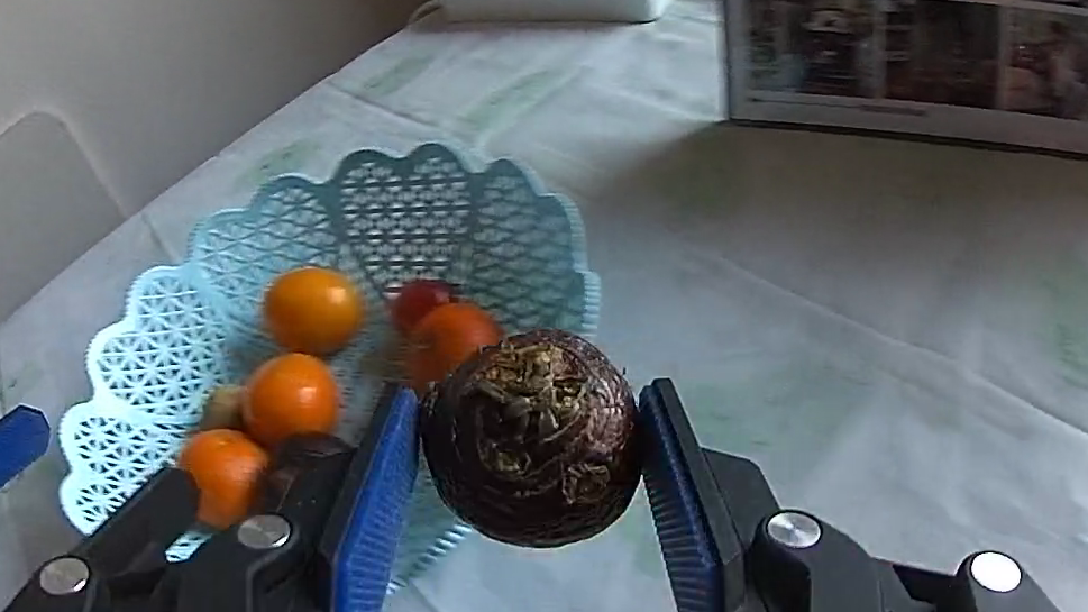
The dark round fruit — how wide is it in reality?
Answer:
1.5in.
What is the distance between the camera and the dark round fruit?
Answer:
4.2in.
